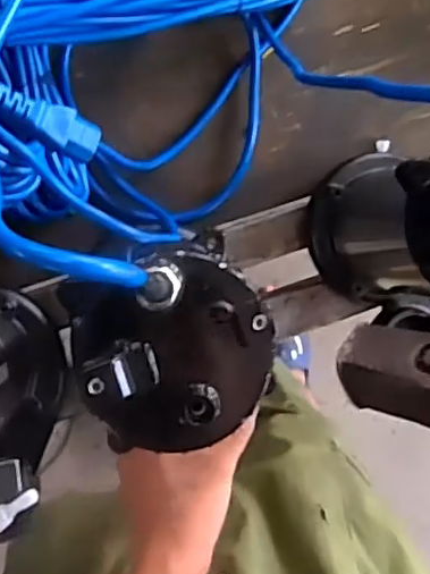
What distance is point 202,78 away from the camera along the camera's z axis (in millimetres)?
533

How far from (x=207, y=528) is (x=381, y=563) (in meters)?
0.158

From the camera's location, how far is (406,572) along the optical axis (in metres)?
0.533

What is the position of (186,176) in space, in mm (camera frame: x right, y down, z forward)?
(-23, -89, 531)

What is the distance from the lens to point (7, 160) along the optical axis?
409 mm

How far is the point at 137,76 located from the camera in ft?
1.719

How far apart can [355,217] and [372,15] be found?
0.176 m

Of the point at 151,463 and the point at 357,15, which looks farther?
the point at 357,15

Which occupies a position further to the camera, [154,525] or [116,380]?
[154,525]

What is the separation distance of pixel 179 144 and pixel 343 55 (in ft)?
0.517

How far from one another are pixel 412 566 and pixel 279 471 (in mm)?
122

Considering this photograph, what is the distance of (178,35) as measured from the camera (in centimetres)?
52.9

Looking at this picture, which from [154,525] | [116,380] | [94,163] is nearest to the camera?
[116,380]

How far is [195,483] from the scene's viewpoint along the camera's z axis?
471mm

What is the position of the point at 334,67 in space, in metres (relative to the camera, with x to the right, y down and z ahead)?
(0.100, -0.183, 0.538)

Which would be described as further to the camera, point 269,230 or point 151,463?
point 269,230

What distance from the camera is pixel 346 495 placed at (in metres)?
0.580

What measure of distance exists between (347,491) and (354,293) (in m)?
0.184

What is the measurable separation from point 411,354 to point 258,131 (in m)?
0.270

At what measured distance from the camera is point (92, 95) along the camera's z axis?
509mm

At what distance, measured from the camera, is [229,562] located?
50.6 cm

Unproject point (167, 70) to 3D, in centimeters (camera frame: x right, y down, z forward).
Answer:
(-3.9, -17.7, 53.0)

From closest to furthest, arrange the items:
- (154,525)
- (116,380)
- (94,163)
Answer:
1. (116,380)
2. (154,525)
3. (94,163)
